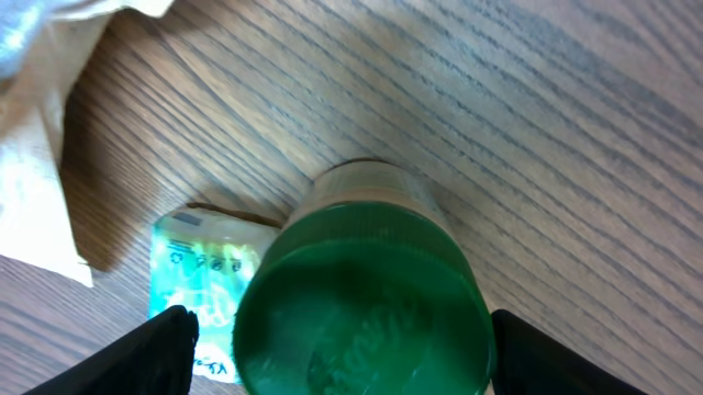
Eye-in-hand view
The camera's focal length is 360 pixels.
farther from camera (the teal sachet near column 193, row 286 vs point column 473, row 353): the teal sachet near column 193, row 286
nearer the camera, point column 52, row 327 or the green-capped bottle near column 363, row 296: the green-capped bottle near column 363, row 296
farther of point column 236, row 111 and point column 412, row 368: point column 236, row 111
depth to point column 621, row 31: 136 millimeters
point column 575, row 154 depth (from camera): 150 millimeters
